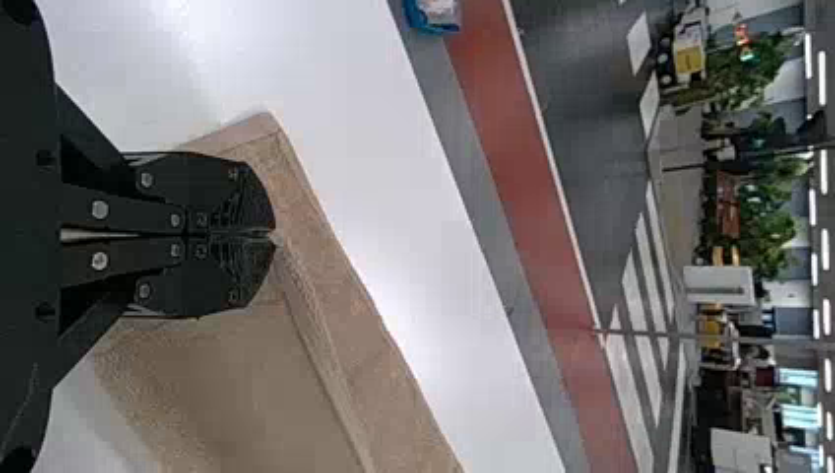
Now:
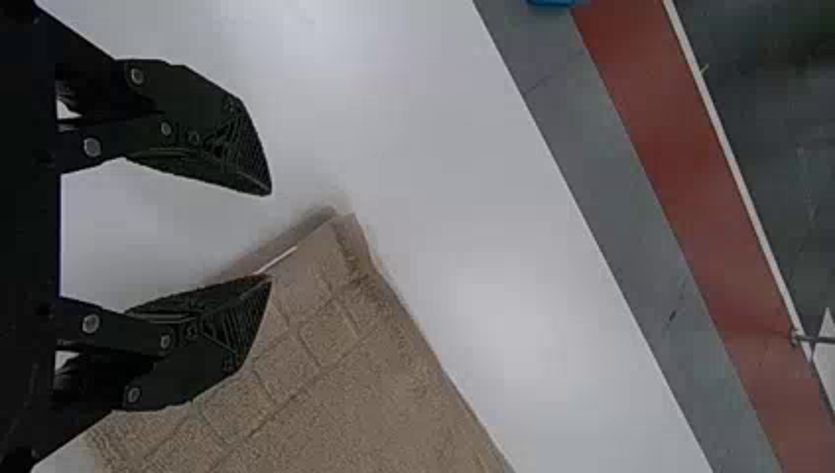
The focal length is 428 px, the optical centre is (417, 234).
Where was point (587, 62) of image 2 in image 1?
[455, 85]
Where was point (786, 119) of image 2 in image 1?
[596, 156]
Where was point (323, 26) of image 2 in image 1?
[293, 33]
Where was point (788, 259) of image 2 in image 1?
[593, 267]
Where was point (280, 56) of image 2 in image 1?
[261, 51]
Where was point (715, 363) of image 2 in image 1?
[540, 350]
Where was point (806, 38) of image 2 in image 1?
[611, 95]
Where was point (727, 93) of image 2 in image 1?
[558, 129]
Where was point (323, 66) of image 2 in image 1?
[292, 64]
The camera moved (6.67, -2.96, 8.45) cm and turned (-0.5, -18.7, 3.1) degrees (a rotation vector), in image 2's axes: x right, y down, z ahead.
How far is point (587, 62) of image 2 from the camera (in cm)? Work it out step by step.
Match in image 1: (455, 85)
Lens distortion: small
Corrected for the turn = (455, 85) rotated by (0.5, 18.7, -3.1) degrees = (596, 62)
Parallax in x = 596 − 587 = 9 px, too small to triangulate
Estimated depth ≈ 180.4 cm
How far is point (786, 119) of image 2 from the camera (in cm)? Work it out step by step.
Match in image 1: (596, 156)
Lens distortion: small
Corrected for the turn = (596, 156) rotated by (0.5, 18.7, -3.1) degrees = (789, 118)
Parallax in x = 789 − 786 = 3 px, too small to triangulate
Estimated depth ≈ 309.2 cm
